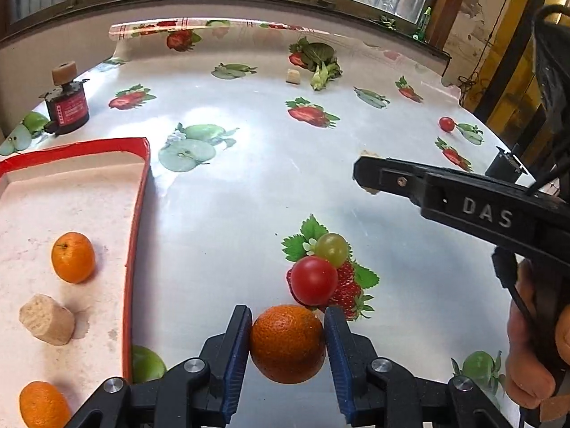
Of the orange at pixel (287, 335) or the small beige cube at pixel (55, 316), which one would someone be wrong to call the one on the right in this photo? the small beige cube
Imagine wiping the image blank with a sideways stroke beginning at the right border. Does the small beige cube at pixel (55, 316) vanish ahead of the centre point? no
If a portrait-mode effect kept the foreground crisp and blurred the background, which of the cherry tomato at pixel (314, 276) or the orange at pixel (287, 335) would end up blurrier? the cherry tomato
